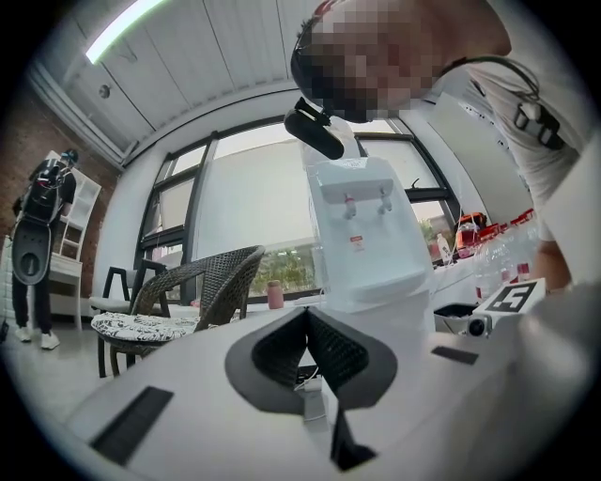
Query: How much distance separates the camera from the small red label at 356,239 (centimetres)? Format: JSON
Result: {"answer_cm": 37.2}
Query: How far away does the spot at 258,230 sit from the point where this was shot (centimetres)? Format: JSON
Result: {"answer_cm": 111.7}
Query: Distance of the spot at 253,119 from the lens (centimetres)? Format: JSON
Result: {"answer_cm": 151.5}
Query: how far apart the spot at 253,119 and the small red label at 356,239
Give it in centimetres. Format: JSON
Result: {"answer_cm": 213.9}
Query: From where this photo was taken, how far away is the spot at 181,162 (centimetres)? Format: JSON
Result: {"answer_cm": 158.2}
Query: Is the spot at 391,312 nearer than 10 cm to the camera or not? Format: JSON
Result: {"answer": false}
